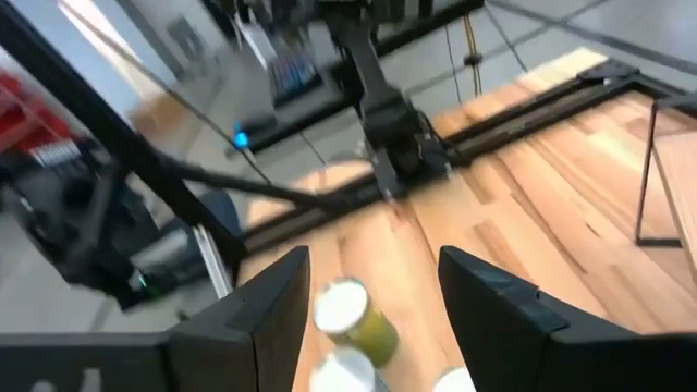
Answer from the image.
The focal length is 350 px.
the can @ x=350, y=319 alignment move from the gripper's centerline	left 0.8 cm, down 18.6 cm
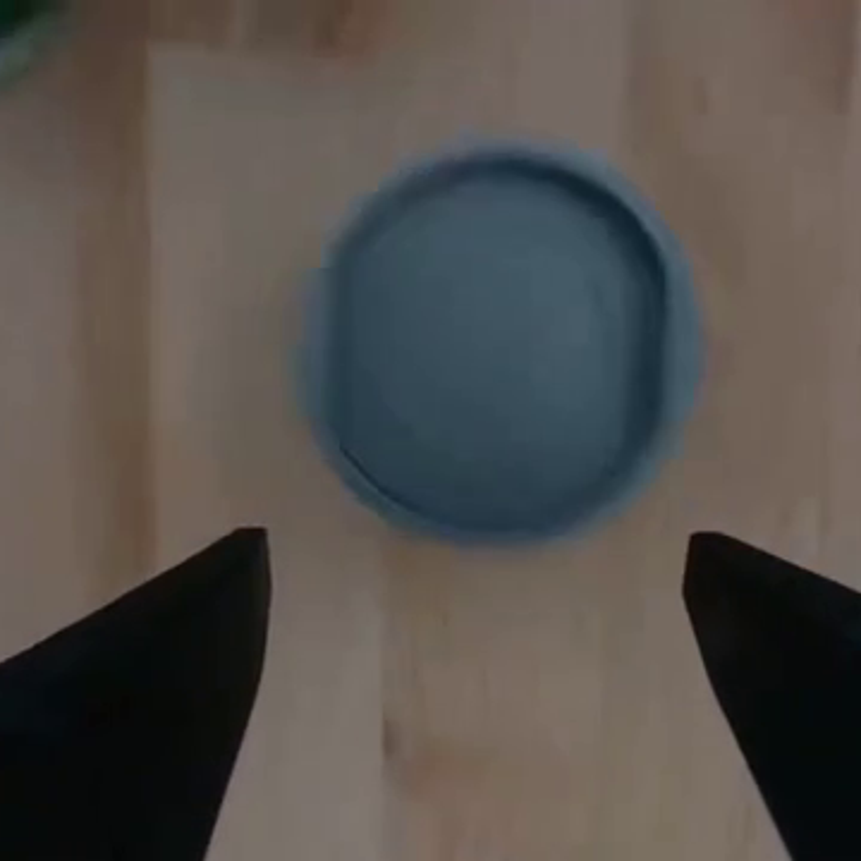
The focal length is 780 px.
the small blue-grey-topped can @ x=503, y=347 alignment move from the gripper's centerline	right 0.3 cm, up 2.5 cm
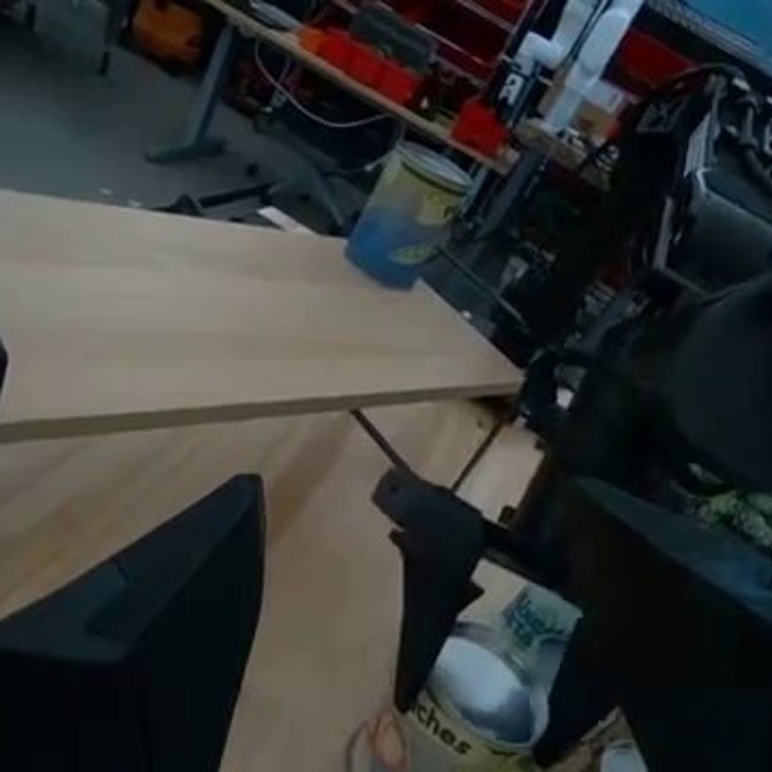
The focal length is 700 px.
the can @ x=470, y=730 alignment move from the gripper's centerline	right 4.4 cm, down 22.5 cm
